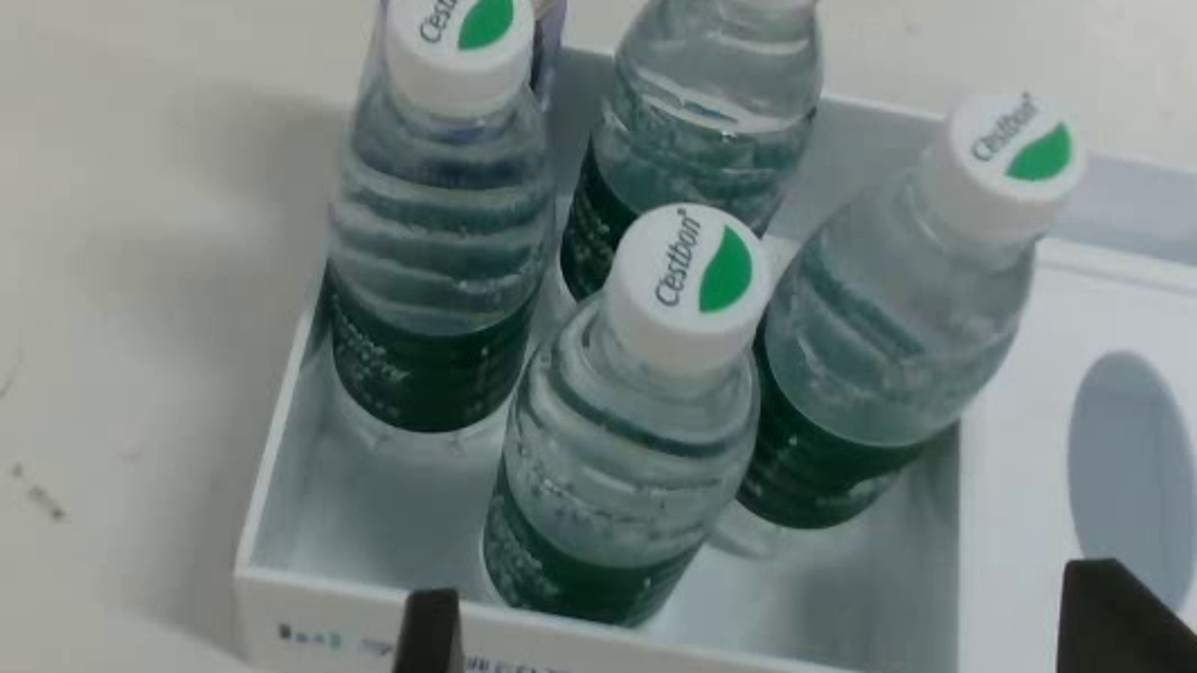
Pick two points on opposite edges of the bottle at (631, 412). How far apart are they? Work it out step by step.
Actual size ≈ 5.5 cm
Endpoints: (519, 386), (752, 440)
Size in pixels = √((752 - 519)² + (440 - 386)²) = 239 px
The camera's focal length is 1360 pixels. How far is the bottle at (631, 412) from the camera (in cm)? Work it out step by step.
Distance = focal length · actual size / size in pixels = 1360 · 5.5 / 239 = 31.3 cm
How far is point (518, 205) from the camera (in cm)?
32.9
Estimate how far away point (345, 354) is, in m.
0.40
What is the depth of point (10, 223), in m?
0.47
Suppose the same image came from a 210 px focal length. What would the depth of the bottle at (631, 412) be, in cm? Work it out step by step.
Distance = focal length · actual size / size in pixels = 210 · 5.5 / 239 = 4.8 cm
